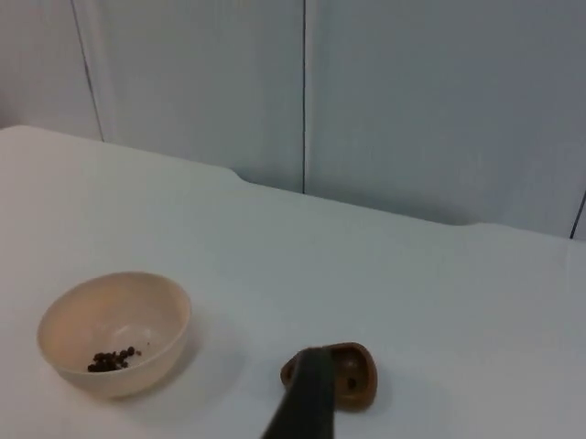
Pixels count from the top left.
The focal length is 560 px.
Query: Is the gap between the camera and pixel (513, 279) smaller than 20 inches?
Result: no
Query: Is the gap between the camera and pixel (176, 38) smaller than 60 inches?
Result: yes
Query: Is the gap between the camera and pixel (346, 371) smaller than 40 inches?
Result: yes
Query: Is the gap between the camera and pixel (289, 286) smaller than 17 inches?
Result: no
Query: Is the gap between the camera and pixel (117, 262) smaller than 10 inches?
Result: no
